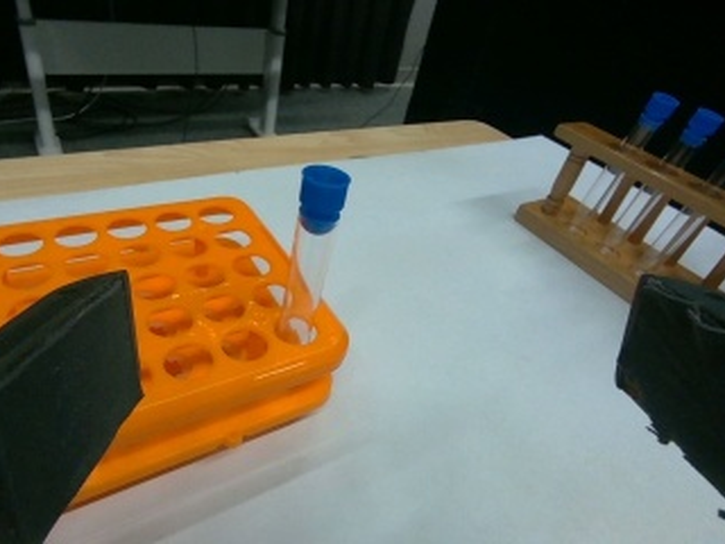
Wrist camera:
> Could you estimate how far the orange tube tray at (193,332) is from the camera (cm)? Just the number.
18.8
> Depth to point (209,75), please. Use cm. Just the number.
205.1
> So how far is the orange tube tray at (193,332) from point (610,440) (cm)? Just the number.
21.3
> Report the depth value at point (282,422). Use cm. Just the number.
21.9
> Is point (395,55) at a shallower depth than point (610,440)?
Nope.
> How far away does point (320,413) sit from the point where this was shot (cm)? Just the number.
22.9
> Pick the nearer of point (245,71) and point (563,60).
point (563,60)
